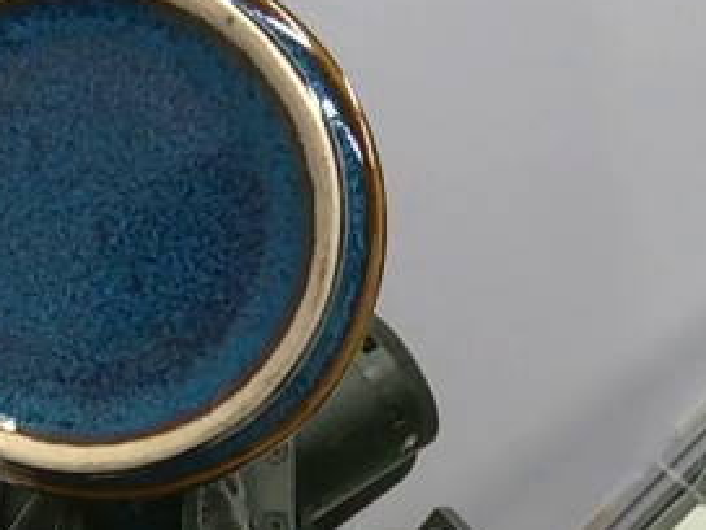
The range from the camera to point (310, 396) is 10.7 cm.
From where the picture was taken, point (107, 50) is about 10.0 cm away.
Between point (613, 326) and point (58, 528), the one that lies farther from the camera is point (613, 326).
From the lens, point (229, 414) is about 10.0 cm away.
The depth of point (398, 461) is 34.2 cm.
